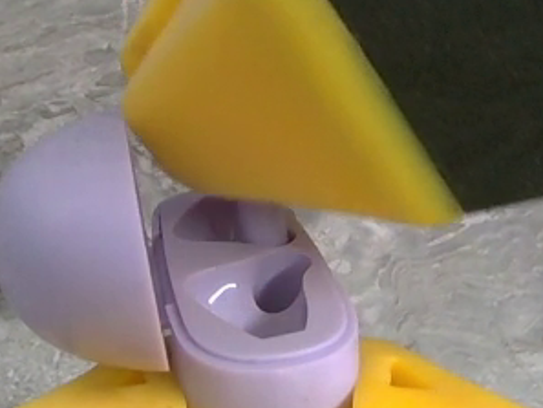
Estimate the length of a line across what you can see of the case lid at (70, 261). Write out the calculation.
Physical size: about 2.5 cm
Endpoints: (49, 135), (87, 359)
Size in the image = sqrt((87 - 49)^2 + (359 - 135)^2) = 227 px
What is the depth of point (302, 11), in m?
0.063
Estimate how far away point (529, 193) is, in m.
0.072
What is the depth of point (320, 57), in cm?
6.4
